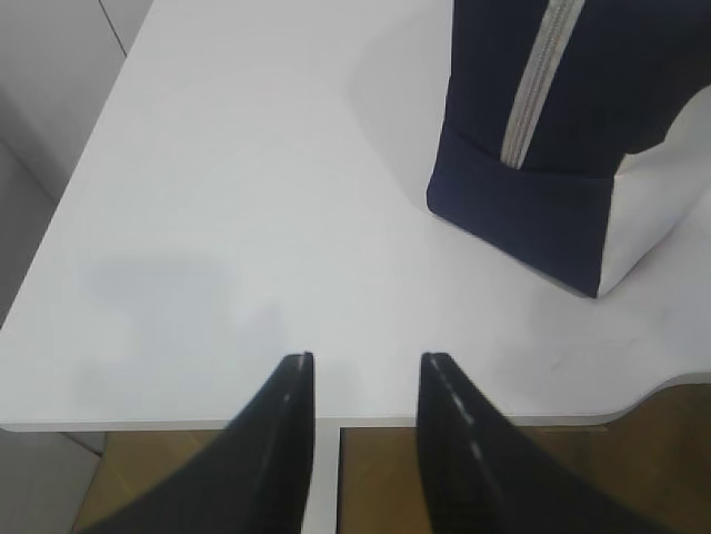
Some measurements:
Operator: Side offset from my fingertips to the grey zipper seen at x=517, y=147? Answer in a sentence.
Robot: The side offset from the fingertips to the grey zipper seen at x=517, y=147 works out to 7.4 cm to the right.
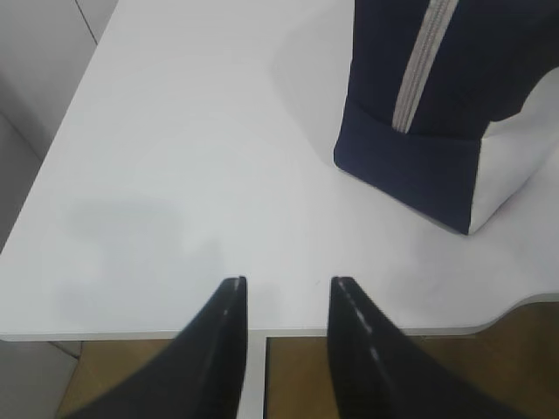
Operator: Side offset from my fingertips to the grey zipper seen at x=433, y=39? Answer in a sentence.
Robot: The side offset from the fingertips to the grey zipper seen at x=433, y=39 works out to 7.6 cm to the right.
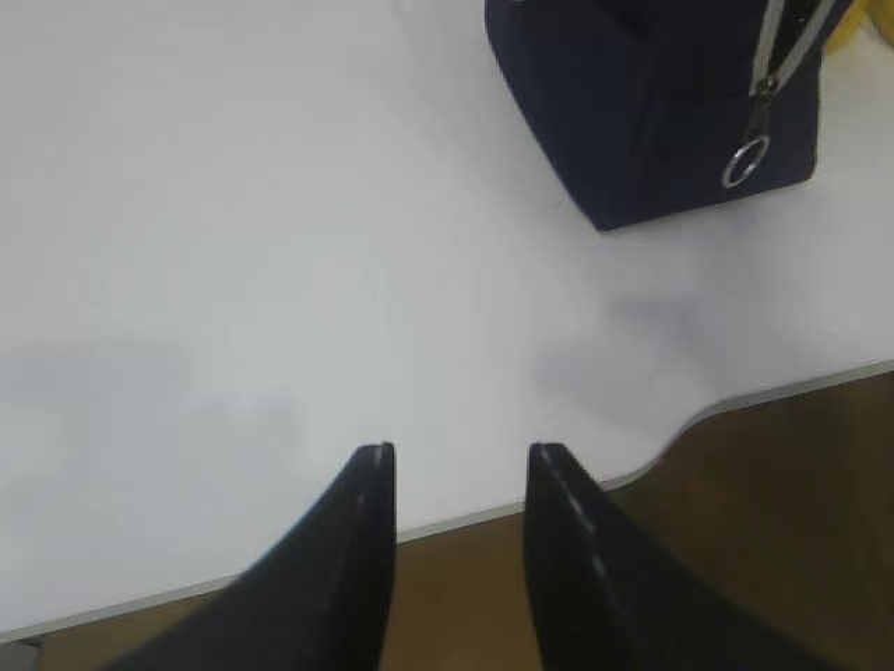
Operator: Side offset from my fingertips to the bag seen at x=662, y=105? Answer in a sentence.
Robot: The side offset from the fingertips to the bag seen at x=662, y=105 works out to 9.7 cm to the right.
